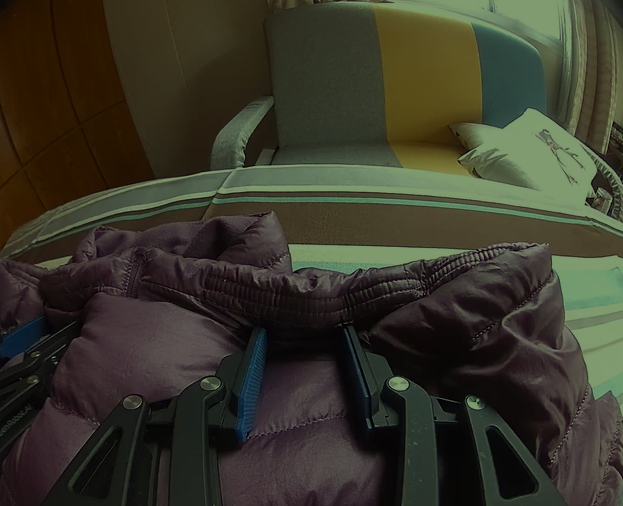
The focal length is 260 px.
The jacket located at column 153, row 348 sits 90 mm from the camera.
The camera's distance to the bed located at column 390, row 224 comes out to 206 mm.
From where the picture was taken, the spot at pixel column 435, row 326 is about 99 mm away.
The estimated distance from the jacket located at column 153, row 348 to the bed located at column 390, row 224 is 184 mm.
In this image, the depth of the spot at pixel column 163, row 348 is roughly 92 mm.
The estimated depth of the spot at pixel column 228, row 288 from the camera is 119 mm.
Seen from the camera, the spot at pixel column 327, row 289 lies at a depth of 118 mm.
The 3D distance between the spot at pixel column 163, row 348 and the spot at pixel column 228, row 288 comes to 42 mm.
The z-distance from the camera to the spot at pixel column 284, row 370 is 106 mm.
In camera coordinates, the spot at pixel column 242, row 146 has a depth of 508 mm.
